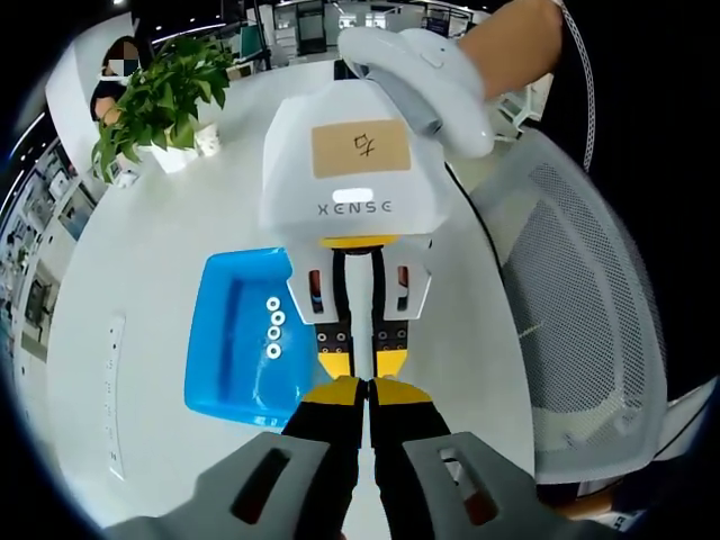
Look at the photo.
(1) How far does the camera sit from the blue plastic container located at [226, 371] (millimeters)?
Solution: 207
(2) Guess how far point [249, 180] is from the lens. (in millimeters)
Solution: 371
(3) In this picture, how far from the camera is point [483, 407] (millimeters)?
Solution: 193
(4) Q: distance between point [204, 200] and the blue plastic container located at [226, 371] (millimeters)?
Solution: 313
